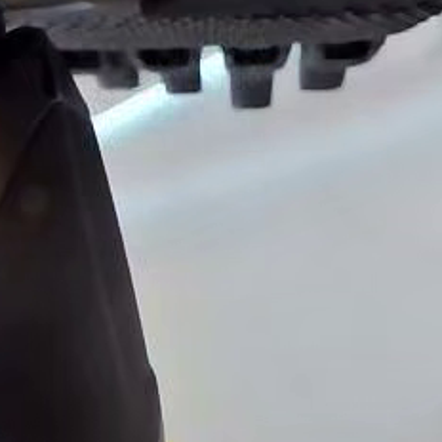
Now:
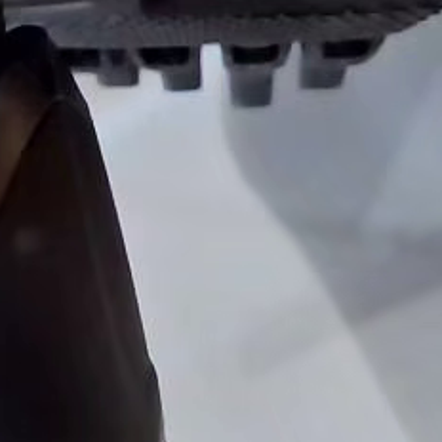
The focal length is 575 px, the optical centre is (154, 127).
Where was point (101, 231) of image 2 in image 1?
on the gripper
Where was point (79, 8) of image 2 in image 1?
on the gripper
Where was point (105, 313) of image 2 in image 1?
on the gripper
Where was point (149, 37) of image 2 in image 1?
on the gripper
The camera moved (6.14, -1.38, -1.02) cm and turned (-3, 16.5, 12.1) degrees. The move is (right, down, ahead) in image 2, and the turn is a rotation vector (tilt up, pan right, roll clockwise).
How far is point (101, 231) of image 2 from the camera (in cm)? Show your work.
Same point in image 1: it moves with the camera, so can't triangulate
Estimated depth: about 8.1 cm
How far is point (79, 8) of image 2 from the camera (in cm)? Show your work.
Same point in image 1: it moves with the camera, so can't triangulate
Estimated depth: about 8.2 cm
